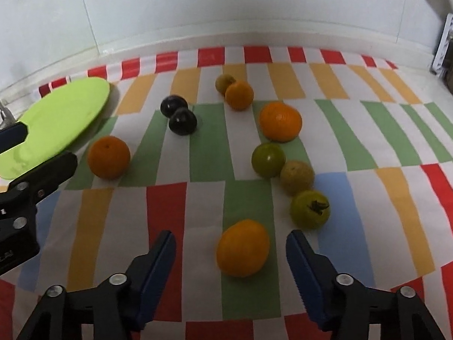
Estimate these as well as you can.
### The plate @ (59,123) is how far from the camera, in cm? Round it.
26 centimeters.

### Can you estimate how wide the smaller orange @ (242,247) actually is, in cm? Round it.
3 centimeters.

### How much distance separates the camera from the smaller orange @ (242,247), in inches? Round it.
5 inches.

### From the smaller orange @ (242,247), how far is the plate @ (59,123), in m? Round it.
0.31 meters.

